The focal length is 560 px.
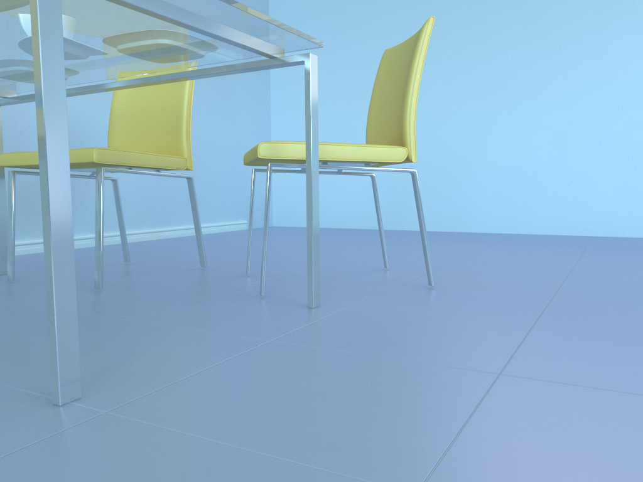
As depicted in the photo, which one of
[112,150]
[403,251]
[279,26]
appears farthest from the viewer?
[403,251]

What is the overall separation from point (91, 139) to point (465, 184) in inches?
81.2

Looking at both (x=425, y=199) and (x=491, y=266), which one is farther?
(x=425, y=199)

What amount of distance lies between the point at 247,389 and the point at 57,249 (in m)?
0.30

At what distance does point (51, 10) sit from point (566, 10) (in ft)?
9.68

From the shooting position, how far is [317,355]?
0.89 m

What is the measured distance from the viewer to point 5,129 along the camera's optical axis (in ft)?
7.60

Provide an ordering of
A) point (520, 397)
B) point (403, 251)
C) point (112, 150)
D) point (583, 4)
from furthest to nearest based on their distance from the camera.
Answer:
point (583, 4), point (403, 251), point (112, 150), point (520, 397)

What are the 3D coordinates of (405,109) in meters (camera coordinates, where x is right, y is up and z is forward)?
(0.22, 0.34, 1.43)

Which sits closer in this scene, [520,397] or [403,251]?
[520,397]

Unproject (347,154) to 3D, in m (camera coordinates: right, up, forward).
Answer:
(0.06, 0.22, 1.38)

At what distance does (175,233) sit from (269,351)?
2.41 meters

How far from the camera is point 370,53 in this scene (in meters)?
3.56

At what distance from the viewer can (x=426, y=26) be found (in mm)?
1421

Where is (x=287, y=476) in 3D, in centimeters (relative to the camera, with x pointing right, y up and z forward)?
(-3, -22, 51)

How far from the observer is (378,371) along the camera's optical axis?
806 mm

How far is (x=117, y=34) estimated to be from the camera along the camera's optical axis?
1.12 meters

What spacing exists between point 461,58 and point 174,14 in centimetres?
263

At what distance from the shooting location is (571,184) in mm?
2999

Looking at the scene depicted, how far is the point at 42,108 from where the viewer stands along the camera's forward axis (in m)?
0.65

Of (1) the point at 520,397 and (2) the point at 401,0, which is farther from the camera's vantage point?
(2) the point at 401,0

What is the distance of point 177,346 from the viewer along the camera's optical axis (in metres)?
0.95

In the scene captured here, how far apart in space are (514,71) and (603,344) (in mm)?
2520
